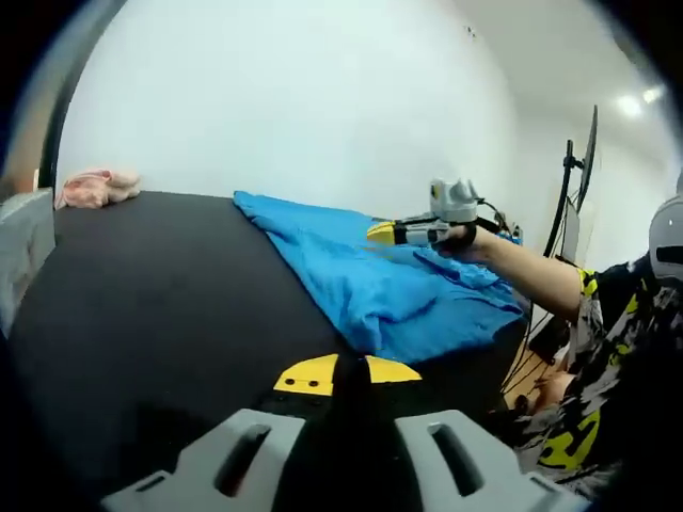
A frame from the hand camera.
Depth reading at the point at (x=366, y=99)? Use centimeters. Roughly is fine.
68 centimeters

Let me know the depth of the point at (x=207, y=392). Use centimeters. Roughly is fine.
8 centimeters

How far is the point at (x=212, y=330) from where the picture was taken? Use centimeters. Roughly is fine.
12 centimeters

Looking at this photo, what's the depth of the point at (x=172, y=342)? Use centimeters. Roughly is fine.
10 centimeters

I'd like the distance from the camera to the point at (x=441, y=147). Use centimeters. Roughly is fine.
103 centimeters

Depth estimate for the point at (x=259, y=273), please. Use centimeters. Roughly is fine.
21 centimeters

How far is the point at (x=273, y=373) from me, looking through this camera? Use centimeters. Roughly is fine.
11 centimeters

